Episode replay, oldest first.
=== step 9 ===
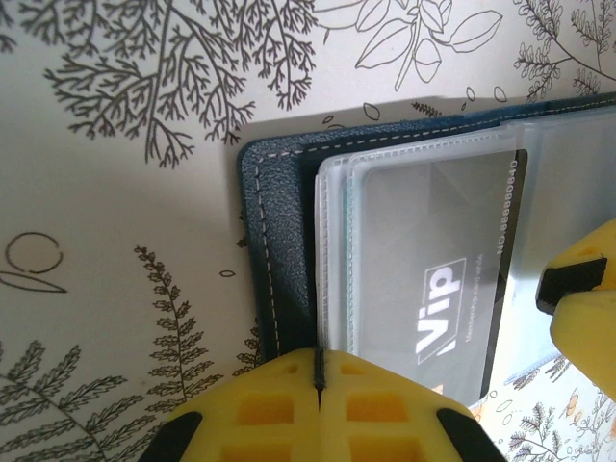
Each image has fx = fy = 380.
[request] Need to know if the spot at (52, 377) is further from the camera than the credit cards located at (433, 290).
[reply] No.
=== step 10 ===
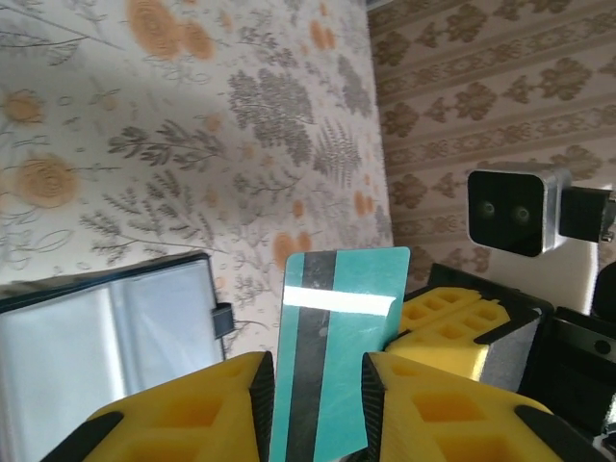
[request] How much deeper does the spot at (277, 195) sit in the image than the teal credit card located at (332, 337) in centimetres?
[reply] Around 25.0 centimeters.
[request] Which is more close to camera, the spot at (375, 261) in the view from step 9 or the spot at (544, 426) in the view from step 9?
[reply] The spot at (375, 261) in the view from step 9.
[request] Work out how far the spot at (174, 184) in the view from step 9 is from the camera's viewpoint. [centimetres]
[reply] Around 6.9 centimeters.
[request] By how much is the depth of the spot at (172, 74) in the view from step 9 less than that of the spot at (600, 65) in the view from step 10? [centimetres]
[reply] 50.1 centimeters.
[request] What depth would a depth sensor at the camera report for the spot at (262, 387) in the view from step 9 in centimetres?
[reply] Around 7.2 centimeters.
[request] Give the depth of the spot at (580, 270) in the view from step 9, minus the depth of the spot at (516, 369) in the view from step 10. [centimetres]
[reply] -4.8 centimeters.
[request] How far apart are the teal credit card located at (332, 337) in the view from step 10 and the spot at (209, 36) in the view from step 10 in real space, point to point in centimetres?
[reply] Around 29.0 centimeters.
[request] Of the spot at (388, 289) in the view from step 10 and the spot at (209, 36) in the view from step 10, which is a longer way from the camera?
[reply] The spot at (209, 36) in the view from step 10.
